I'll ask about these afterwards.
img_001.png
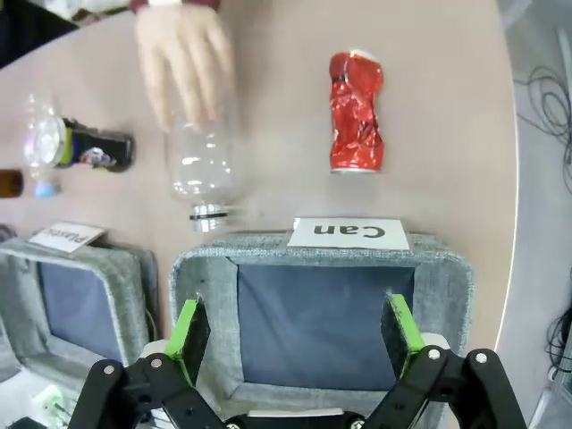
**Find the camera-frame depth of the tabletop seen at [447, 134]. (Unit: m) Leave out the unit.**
0.322

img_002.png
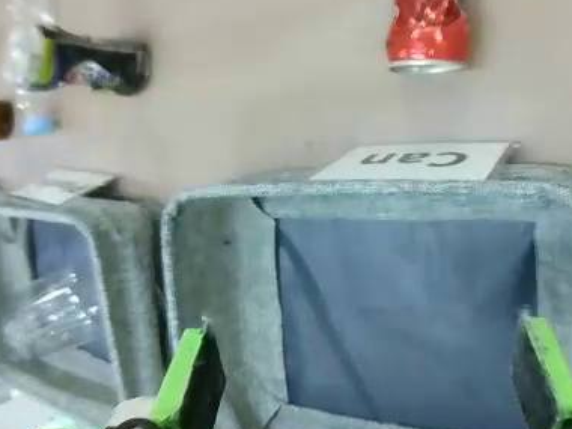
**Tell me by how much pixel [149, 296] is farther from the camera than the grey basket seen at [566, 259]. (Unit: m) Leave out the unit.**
0.167

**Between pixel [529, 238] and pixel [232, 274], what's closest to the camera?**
pixel [529, 238]

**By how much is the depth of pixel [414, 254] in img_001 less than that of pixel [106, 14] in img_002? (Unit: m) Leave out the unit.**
0.288

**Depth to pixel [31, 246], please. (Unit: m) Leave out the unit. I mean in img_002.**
0.640

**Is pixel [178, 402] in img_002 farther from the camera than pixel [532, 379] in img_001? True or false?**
False.

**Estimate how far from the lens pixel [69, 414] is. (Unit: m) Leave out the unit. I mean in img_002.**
0.520

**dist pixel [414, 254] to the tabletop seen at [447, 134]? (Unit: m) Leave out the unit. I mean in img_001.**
0.158

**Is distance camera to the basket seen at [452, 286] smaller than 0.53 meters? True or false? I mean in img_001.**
True.

